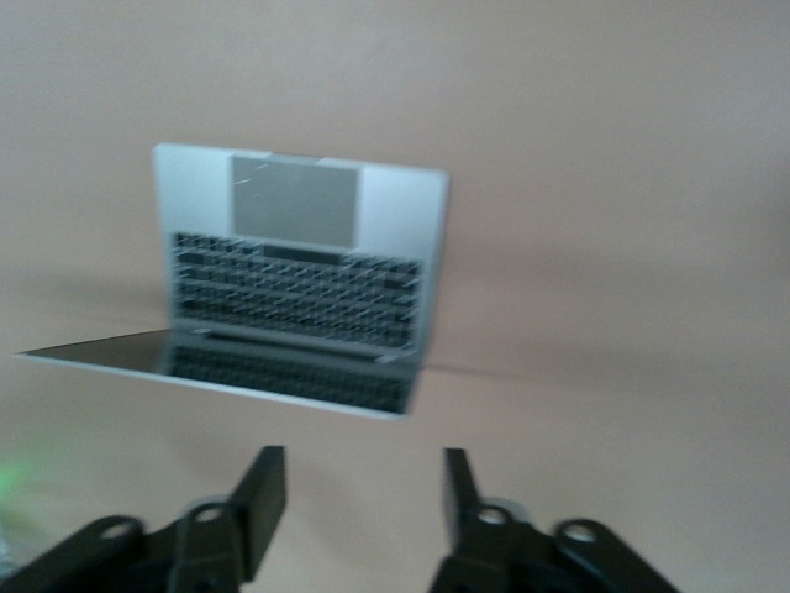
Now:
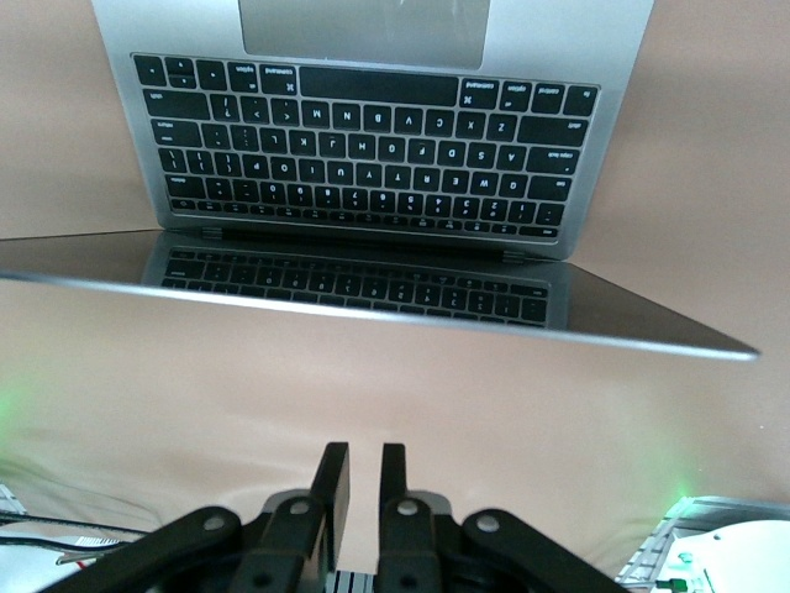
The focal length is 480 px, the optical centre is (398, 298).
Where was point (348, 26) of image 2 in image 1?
[288, 225]
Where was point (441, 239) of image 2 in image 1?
[341, 347]
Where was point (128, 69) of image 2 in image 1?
[170, 239]
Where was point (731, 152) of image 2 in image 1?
[511, 302]
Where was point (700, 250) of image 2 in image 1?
[510, 364]
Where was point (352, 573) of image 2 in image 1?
out of view
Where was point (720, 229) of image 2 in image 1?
[519, 350]
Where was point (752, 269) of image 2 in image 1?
[548, 379]
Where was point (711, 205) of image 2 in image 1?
[509, 334]
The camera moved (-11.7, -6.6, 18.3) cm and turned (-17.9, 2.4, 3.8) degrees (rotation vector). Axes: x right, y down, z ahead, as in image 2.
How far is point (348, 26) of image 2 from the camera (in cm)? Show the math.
Match in image 1: (288, 225)
Lens distortion: small
With the camera's turn undone = (288, 225) rotated by (17.9, -2.4, -3.8) degrees = (243, 66)
Parallax in x = 243 - 348 = -105 px
Pixels from centre = 243 - 398 = -155 px
Depth = (focal length * move right - pixels from centre * move ahead) / parallax = (480 * (-11.7) - (-155) * 18.3) / (-105) = (-5616 - (-2836.5)) / (-105) = -2779.5 / (-105) = 26.5 cm
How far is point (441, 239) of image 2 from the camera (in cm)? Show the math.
Match in image 1: (341, 347)
Lens distortion: small
With the camera's turn undone = (341, 347) rotated by (17.9, -2.4, -3.8) degrees = (318, 200)
Parallax in x = 318 - 441 = -123 px
Pixels from centre = 318 - 398 = -80 px
Depth = (focal length * move right - pixels from centre * move ahead) / parallax = (480 * (-11.7) - (-80) * 18.3) / (-123) = (-5616 - (-1464)) / (-123) = -4152 / (-123) = 33.8 cm
